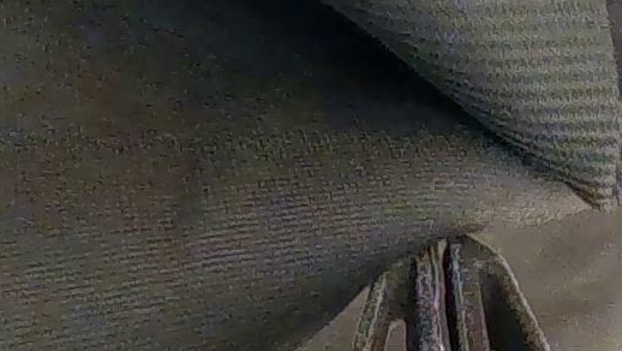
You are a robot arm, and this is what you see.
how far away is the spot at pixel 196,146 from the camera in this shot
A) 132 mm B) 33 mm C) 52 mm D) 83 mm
A)
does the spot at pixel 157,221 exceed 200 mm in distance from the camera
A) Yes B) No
B)
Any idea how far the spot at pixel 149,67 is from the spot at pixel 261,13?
23 mm
